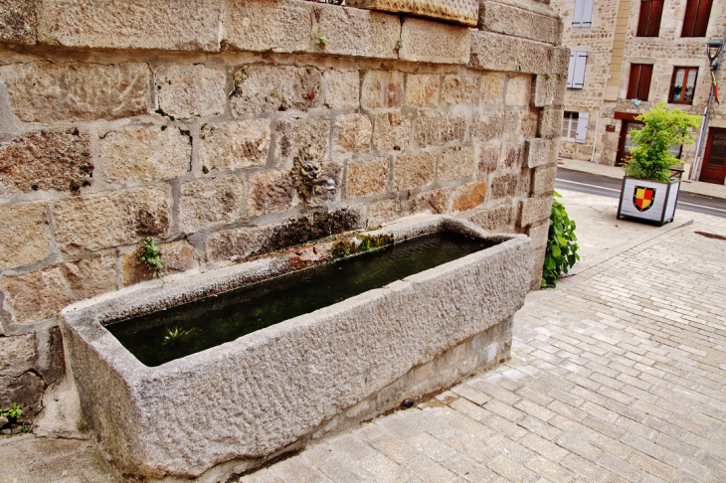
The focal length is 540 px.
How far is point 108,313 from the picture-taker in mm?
2174

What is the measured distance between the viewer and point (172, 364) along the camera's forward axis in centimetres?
177

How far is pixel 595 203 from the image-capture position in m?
10.6

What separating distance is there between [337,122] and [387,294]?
1.12 metres

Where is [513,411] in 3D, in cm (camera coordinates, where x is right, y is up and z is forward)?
(82, -92, 290)

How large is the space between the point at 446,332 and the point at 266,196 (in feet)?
3.87

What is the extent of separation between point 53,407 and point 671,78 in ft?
60.6

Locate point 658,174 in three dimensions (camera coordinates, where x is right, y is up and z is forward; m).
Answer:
(4.84, 1.10, 8.76)

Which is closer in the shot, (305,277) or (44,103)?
(44,103)

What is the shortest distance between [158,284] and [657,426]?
2.74 meters

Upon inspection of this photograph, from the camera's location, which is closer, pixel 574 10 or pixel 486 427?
pixel 486 427

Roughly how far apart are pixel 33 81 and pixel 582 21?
19086 mm

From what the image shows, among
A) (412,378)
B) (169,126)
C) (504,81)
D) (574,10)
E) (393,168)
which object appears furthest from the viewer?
(574,10)

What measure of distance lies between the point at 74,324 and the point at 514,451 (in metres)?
2.00

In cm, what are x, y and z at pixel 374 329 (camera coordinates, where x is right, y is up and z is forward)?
(5, -39, 239)

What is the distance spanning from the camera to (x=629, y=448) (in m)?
2.70

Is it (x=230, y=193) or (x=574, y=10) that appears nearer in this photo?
(x=230, y=193)

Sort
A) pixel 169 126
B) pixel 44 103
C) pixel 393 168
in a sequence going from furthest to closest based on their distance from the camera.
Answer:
pixel 393 168, pixel 169 126, pixel 44 103

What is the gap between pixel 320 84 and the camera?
2.88m

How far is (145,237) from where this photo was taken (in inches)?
93.0

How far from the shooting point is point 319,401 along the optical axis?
2.23 m

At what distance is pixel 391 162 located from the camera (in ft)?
11.3

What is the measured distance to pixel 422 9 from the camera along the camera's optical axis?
314 cm
